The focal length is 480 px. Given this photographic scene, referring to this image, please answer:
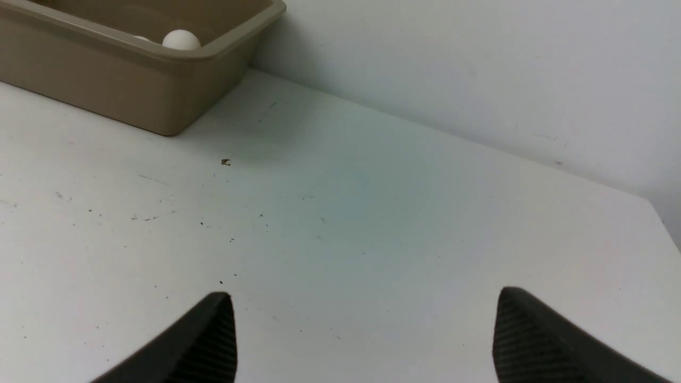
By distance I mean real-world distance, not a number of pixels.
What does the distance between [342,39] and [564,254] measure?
0.331 metres

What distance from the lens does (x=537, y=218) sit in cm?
48.0

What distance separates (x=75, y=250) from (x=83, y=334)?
0.066 metres

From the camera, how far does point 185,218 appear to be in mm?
354

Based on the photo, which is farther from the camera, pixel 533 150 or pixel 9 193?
pixel 533 150

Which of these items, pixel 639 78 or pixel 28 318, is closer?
pixel 28 318

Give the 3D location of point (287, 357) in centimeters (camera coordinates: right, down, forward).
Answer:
(-3.7, 9.2, 28.2)

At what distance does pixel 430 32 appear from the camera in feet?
1.750

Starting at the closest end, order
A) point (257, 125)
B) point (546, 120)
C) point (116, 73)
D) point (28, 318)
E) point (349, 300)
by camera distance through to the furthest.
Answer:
1. point (28, 318)
2. point (349, 300)
3. point (116, 73)
4. point (257, 125)
5. point (546, 120)

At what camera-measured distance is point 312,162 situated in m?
0.459

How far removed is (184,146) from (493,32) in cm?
34.1

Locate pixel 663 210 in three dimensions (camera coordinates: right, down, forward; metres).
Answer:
(0.388, 0.013, 0.601)

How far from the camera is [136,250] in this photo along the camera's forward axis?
0.318 meters

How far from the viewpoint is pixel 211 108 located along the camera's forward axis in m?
0.493

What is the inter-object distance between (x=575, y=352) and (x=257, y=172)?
363 millimetres

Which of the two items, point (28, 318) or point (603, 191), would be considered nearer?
point (28, 318)

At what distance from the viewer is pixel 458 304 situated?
0.354m

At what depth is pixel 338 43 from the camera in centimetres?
55.9

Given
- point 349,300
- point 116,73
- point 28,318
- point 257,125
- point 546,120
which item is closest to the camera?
point 28,318

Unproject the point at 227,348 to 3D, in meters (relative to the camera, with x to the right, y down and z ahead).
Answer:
(-0.028, 0.033, 0.109)

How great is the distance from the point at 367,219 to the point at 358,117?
0.191 m

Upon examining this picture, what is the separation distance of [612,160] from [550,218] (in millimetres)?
159

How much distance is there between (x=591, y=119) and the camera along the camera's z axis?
555mm
